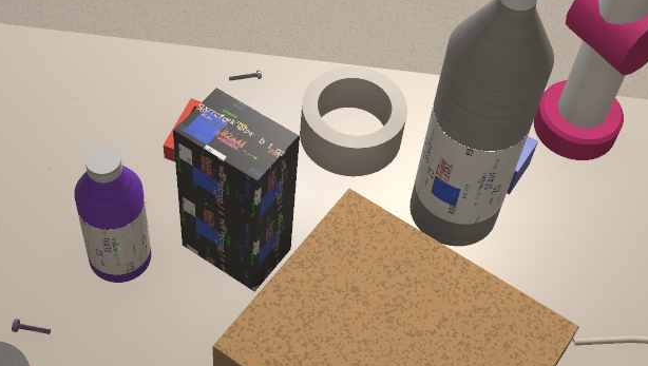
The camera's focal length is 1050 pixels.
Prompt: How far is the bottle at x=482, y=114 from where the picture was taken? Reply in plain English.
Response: Depth: 87 cm.

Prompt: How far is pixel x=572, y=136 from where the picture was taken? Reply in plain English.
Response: Depth: 108 cm.

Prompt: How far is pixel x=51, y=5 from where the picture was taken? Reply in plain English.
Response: Depth: 234 cm.

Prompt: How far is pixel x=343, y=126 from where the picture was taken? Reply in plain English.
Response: Depth: 111 cm.

